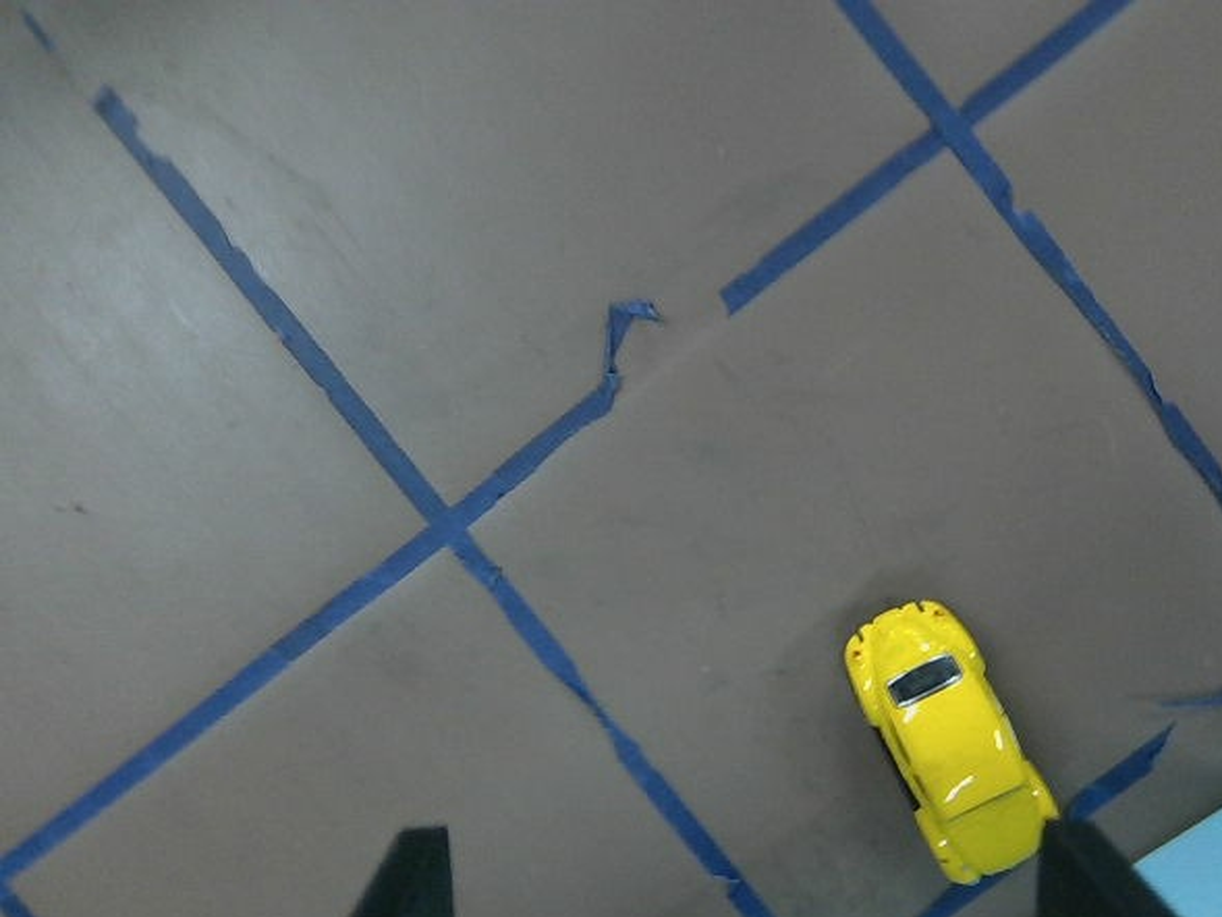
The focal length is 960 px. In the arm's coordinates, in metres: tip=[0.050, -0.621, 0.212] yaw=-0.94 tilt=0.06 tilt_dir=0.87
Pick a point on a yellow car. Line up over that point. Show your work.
Yellow car: at (984, 803)
Going straight down, the gripper lands at: (709, 628)
Gap right in the picture ≈ 0.096 m
Gap up in the picture ≈ -0.057 m
Picture right, in the arm's axes = (cos(yaw), sin(yaw)) = (cos(-0.94), sin(-0.94)) = (0.590, -0.808)
Picture up, in the arm's axes = (-sin(yaw), cos(yaw)) = (0.808, 0.590)
Move = gap right · picture right + gap up · picture up = 0.096 · (0.590, -0.808) + (-0.057) · (0.808, 0.590) = (0.011, -0.111) m
Target = tip + move = (0.050, -0.621) + (0.011, -0.111) = (0.061, -0.732) m
Distance to move = √(0.011² + (-0.111)²) = 0.112 m
Lined up before moving (within 0.02 m)? 0.112 ≥ 0.02, so no
